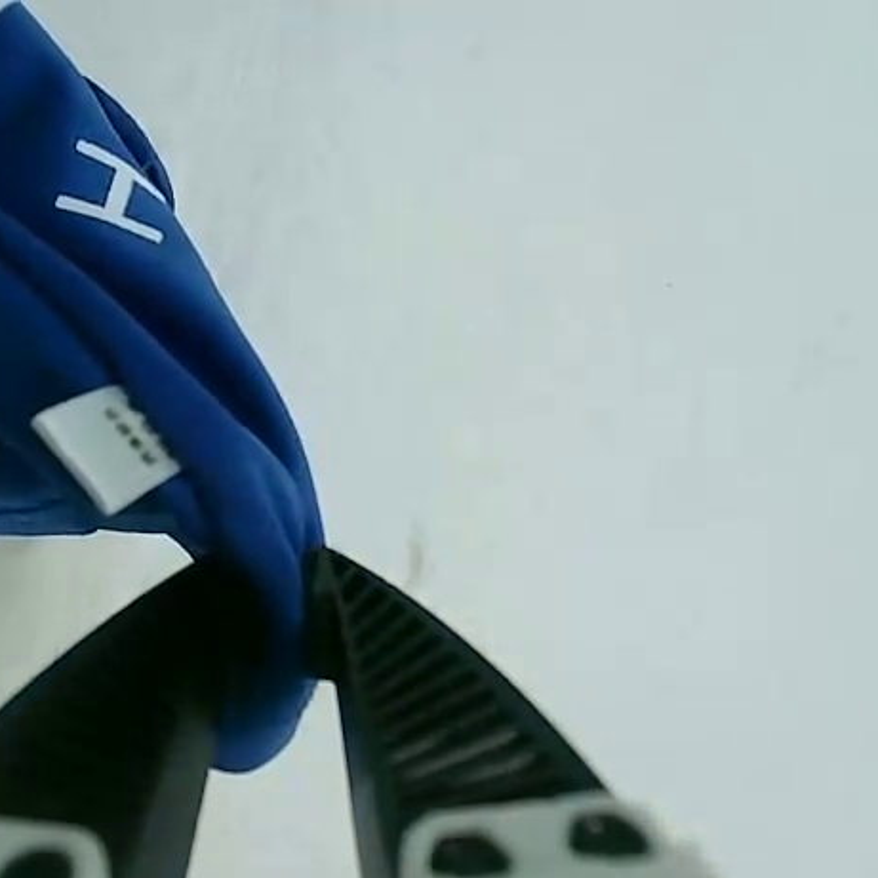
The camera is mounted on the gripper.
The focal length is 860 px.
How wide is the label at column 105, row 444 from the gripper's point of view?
I'd put it at 1.7 centimeters.

